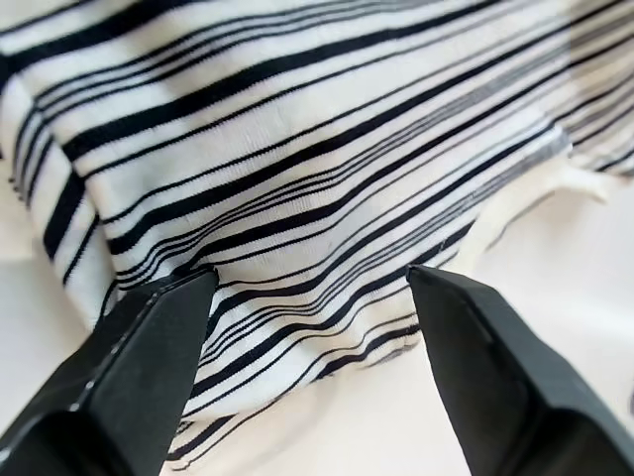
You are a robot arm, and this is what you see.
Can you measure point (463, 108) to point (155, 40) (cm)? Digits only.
11.1
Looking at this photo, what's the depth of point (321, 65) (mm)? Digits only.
83
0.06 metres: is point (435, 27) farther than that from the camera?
Yes
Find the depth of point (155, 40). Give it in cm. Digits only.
6.9
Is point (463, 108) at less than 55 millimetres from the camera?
No
